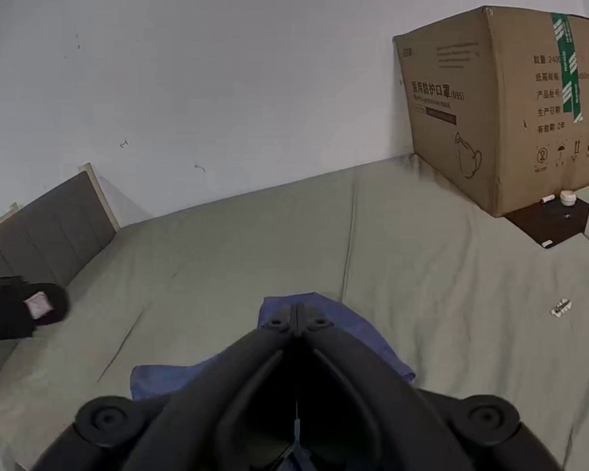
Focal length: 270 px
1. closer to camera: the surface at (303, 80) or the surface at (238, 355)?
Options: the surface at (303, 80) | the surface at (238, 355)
the surface at (238, 355)
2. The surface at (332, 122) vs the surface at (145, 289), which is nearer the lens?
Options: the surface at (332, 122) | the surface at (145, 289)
the surface at (145, 289)
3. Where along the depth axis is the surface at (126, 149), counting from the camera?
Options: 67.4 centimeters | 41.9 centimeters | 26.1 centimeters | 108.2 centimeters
108.2 centimeters
